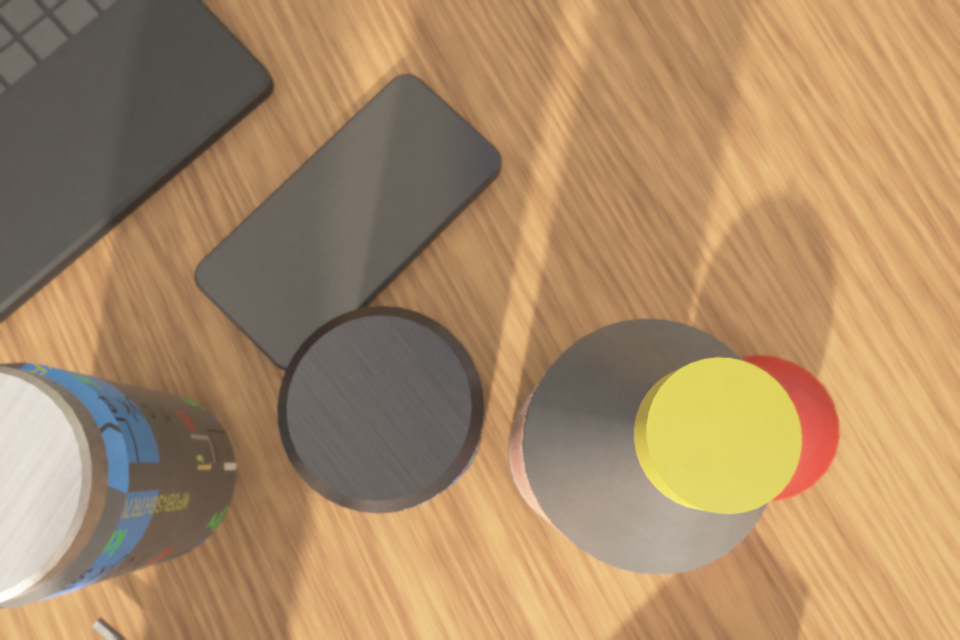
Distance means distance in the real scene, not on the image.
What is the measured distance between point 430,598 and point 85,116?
278 mm

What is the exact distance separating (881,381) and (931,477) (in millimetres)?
48

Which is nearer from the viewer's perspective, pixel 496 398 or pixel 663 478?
pixel 663 478

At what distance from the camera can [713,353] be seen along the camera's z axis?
20.9 cm

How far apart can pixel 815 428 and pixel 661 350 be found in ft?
0.495

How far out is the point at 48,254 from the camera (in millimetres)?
377

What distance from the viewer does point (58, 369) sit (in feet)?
0.851

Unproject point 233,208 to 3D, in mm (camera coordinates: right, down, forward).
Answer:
(-119, -54, 393)

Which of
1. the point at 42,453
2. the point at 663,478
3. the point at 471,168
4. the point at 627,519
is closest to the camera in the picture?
the point at 663,478

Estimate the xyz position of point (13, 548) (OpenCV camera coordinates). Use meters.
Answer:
(-0.132, 0.065, 0.231)

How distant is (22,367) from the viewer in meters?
0.258

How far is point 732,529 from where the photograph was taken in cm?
20.4

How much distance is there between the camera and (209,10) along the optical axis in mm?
400

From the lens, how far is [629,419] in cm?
18.3

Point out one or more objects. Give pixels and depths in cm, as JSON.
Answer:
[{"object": "phone", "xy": [349, 218], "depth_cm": 38.4}, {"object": "bottle", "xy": [681, 441], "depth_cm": 15.7}]

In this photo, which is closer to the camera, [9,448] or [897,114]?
[9,448]

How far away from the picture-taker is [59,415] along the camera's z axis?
0.237m

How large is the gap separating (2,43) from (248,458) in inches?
9.26
